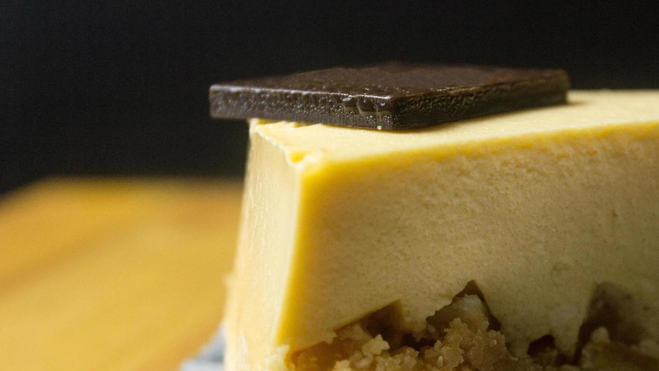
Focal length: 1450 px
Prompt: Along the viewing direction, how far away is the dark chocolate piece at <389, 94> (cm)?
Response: Its depth is about 14.1 centimeters.

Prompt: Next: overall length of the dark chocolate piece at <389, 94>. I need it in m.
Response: It measures roughly 0.037 meters.

